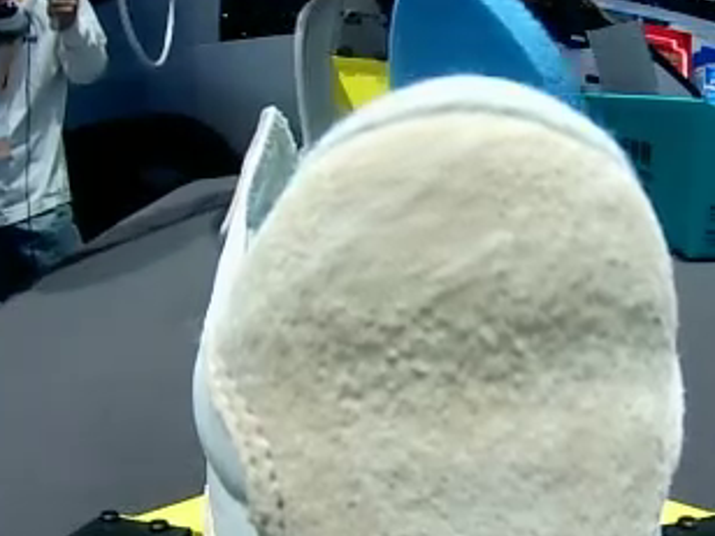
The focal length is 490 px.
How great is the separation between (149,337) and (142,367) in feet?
0.123

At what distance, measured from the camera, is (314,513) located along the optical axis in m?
0.045

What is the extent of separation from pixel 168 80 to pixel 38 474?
2683 mm

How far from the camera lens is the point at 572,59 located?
2418 mm

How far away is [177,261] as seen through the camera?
0.433 meters

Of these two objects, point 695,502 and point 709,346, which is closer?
point 695,502

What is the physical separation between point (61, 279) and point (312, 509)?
463 millimetres

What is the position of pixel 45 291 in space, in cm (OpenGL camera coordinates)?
(-29.0, -1.4, -38.8)

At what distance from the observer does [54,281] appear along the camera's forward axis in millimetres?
409

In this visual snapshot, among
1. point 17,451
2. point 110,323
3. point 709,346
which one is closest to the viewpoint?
point 17,451

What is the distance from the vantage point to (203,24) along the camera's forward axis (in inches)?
93.91

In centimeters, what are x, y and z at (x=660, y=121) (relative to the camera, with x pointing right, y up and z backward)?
(27.2, 14.3, -37.8)

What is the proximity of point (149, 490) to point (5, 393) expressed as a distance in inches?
5.68

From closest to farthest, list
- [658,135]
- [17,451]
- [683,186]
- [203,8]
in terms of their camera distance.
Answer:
[17,451], [683,186], [658,135], [203,8]

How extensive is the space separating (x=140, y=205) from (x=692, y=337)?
271.4 cm

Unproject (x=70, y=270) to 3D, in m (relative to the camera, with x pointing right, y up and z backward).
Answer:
(-0.293, 0.004, -0.441)

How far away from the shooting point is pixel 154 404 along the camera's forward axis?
215mm

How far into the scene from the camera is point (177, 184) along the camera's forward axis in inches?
98.78

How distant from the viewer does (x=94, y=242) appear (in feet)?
1.758

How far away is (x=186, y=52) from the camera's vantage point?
2.401 m

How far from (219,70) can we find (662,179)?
8.122 ft

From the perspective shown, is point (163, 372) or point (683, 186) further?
point (683, 186)

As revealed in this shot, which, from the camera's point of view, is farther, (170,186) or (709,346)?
(170,186)
